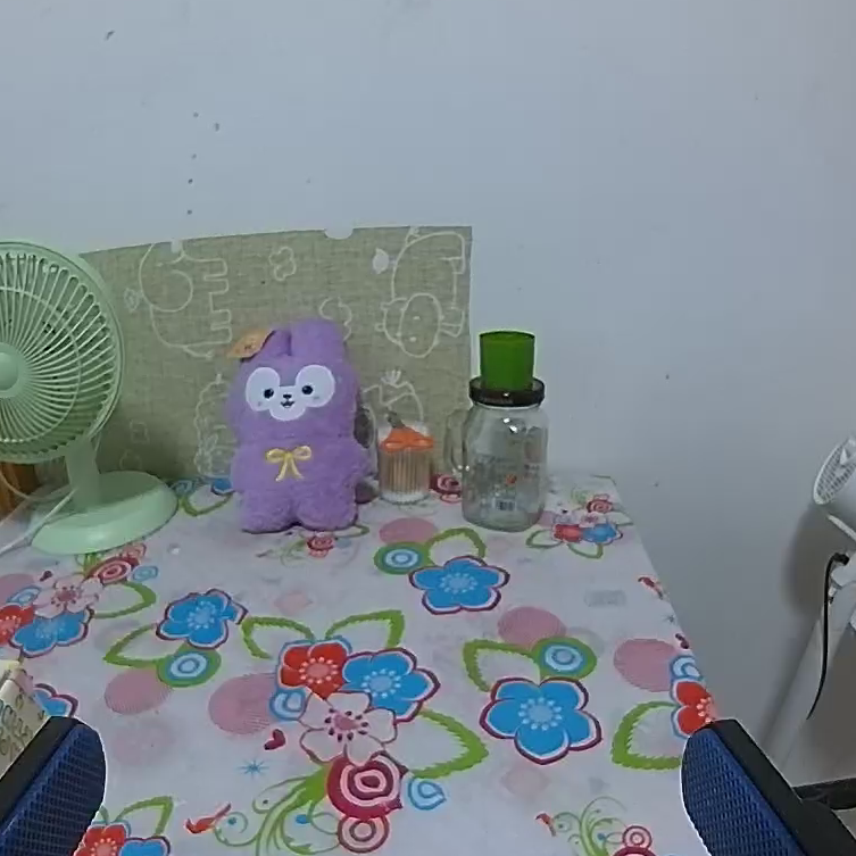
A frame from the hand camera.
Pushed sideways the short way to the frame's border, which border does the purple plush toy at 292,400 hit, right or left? Left.
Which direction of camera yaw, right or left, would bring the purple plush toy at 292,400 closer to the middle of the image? Left.
